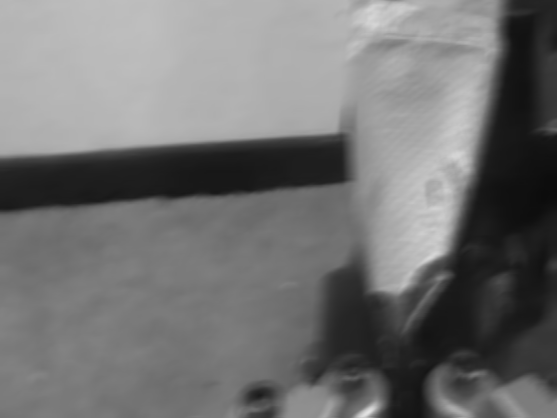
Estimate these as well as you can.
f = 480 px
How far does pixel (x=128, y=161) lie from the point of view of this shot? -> I'd estimate 57.0cm.
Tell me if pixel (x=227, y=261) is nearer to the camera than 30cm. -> Nope
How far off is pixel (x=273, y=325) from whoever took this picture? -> It's 48.4cm away.
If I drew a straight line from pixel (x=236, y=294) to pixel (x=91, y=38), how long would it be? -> I get 23.7cm.
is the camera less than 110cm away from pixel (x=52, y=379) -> Yep
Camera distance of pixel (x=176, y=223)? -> I'd estimate 56.5cm.
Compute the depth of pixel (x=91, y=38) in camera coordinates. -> It's about 49.5cm away.
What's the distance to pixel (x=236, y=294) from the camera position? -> Roughly 50.7cm.
